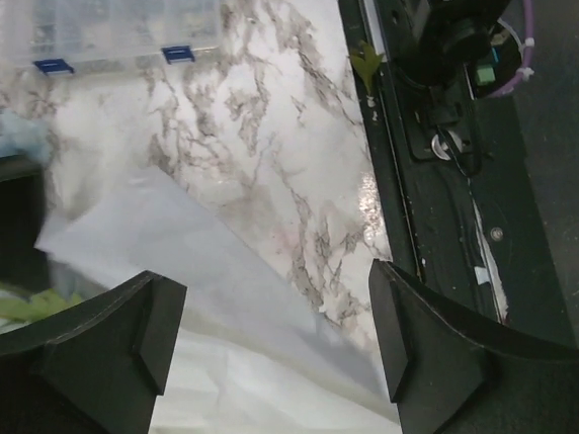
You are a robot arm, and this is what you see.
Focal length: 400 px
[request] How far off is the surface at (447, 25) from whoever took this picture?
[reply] 28.1 cm.
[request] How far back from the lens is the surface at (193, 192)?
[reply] Close to 38.5 cm.
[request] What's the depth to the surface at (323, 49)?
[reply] Maybe 41.3 cm.
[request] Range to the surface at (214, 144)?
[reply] Its depth is about 39.4 cm.
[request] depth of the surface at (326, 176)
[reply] Roughly 38.7 cm.
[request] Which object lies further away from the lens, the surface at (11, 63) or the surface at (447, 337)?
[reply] The farther one is the surface at (11, 63).
